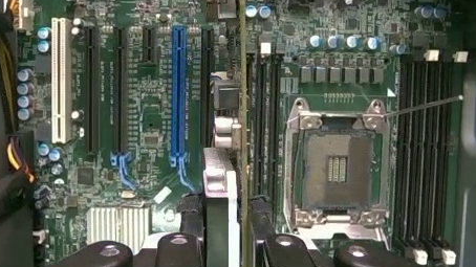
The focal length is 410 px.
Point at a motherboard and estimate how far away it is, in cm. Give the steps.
Pixel: (129, 81)
Edges: (20, 109), (453, 94)
Apparent size = √((453 - 20)² + (109 - 94)²) = 433 px
Real size ≈ 30.8 cm
Distance = focal length × real size / apparent size = 410 × 30.8 / 433 = 29.2 cm
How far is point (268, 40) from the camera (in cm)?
28.9
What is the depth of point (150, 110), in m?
0.295
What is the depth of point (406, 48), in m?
0.293
